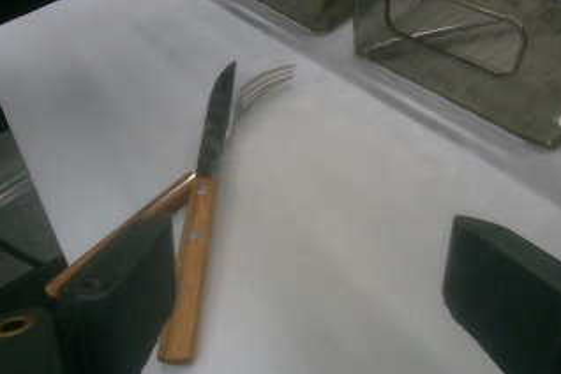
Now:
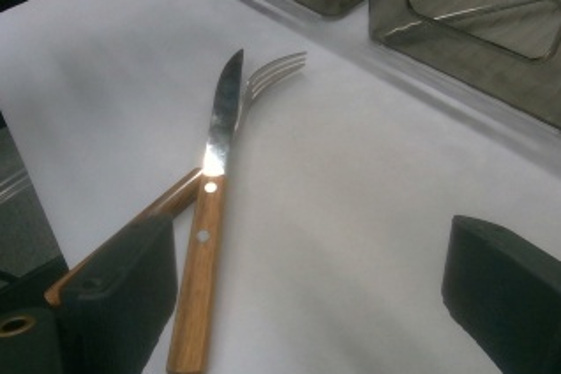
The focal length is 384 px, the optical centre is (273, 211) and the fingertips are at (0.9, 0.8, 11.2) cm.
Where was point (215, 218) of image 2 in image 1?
[205, 218]
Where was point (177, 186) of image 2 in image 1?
[170, 188]
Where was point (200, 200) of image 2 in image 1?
[191, 201]
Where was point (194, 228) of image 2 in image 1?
[186, 227]
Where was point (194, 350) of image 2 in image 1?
[183, 338]
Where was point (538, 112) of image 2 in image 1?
[507, 123]
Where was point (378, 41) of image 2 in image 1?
[363, 55]
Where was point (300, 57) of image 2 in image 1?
[289, 69]
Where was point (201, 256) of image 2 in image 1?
[192, 253]
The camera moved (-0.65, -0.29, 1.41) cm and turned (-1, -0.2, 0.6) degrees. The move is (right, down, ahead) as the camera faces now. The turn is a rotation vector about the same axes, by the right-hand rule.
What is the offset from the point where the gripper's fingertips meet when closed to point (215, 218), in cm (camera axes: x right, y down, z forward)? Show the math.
Same point in image 1: (205, 218)
Lens distortion: small
Without the rotation = (205, 218) rotated by (1, 0.2, -0.6) degrees = (206, 212)
Parallax in x = 206 - 215 = -9 px, too small to triangulate
Depth by eye: about 18.6 cm
Right of the camera = (x - centre x) * depth / focal length = (215 - 273) * 18.6 / 384 = -2.8 cm
Down from the camera = (y - centre y) * depth / focal length = (218 - 211) * 18.6 / 384 = 0.3 cm
Offset = (right, down, depth) - fingertips = (-2.8, 0.3, 18.6) - (0.9, 0.8, 11.2) = (-3.7, -0.5, 7.4) cm
Between the fingers? no
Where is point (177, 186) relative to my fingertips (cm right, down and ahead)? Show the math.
Same point in image 1: (170, 188)
Lens distortion: small
Without the rotation = (170, 188) rotated by (1, 0.2, -0.6) degrees = (171, 182)
Parallax in x = 171 - 177 = -6 px, too small to triangulate
Depth by eye: about 20.3 cm
Right of the camera = (x - centre x) * depth / focal length = (177 - 273) * 20.3 / 384 = -5.1 cm
Down from the camera = (y - centre y) * depth / focal length = (186 - 211) * 20.3 / 384 = -1.3 cm
Offset = (right, down, depth) - fingertips = (-5.1, -1.3, 20.3) - (0.9, 0.8, 11.2) = (-6.0, -2.1, 9.1) cm
Between the fingers? no
